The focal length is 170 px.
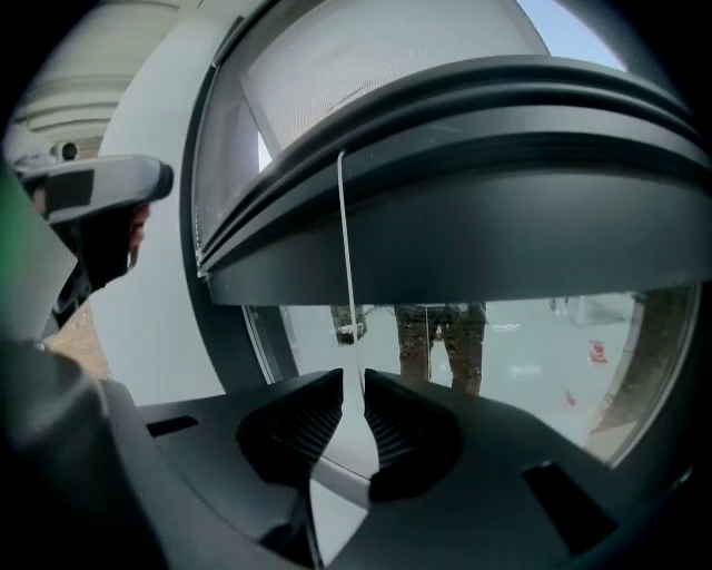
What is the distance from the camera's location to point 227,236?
182 millimetres

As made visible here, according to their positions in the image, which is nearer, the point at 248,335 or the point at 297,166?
the point at 297,166

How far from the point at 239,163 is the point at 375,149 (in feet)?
1.80

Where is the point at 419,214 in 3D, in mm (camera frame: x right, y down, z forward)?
(31, -35, 76)

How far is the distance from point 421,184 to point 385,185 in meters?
0.02

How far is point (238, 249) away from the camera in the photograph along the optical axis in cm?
16.5

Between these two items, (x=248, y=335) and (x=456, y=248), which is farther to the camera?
(x=248, y=335)

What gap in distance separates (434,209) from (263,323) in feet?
1.58

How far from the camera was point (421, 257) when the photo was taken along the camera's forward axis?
3.21 inches

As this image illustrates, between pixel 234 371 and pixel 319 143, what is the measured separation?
504 millimetres

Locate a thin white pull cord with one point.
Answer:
[348, 268]

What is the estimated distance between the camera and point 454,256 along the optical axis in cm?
7.3

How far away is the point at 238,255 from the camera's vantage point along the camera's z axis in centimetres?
18.2

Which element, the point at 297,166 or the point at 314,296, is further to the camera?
the point at 314,296

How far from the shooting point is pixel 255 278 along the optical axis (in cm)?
17.8

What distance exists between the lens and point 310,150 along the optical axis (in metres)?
0.09

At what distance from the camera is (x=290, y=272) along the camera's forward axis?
13.9 centimetres

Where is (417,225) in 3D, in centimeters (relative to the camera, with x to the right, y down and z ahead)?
(3.1, -3.0, 7.8)
